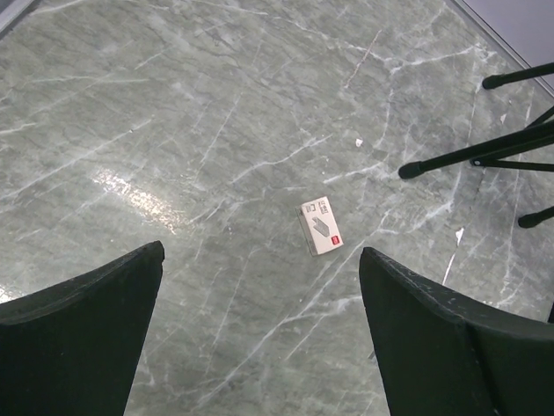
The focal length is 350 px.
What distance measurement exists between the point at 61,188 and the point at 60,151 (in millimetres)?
32

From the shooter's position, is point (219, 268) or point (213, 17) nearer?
point (219, 268)

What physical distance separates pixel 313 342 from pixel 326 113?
0.811 feet

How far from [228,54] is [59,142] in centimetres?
18.3

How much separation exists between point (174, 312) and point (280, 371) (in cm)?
11.7

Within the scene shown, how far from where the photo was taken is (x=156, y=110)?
1.063 ft

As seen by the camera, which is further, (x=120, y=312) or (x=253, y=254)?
(x=253, y=254)

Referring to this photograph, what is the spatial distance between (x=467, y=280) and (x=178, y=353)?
1.149 ft

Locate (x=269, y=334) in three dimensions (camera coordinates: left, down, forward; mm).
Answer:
(7, 122, 330)

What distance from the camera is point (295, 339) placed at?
339 millimetres

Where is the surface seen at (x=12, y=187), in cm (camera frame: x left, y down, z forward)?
(21.5, -1.6, 27.5)

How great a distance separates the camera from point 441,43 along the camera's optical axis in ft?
1.542

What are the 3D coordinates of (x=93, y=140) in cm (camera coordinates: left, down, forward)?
(16.2, -6.0, 30.1)

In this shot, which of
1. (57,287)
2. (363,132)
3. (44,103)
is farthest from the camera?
(363,132)

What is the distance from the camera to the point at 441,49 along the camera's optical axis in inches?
18.47

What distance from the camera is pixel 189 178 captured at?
32.6 cm

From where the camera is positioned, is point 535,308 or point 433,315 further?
point 535,308

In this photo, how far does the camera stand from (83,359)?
88mm

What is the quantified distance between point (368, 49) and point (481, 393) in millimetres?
433

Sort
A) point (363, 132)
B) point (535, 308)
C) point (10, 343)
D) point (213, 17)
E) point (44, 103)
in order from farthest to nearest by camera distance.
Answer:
1. point (535, 308)
2. point (363, 132)
3. point (213, 17)
4. point (44, 103)
5. point (10, 343)

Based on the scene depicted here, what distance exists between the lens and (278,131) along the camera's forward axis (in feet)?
1.198

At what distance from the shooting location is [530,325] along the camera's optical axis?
0.067m

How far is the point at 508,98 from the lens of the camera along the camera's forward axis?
0.503 metres
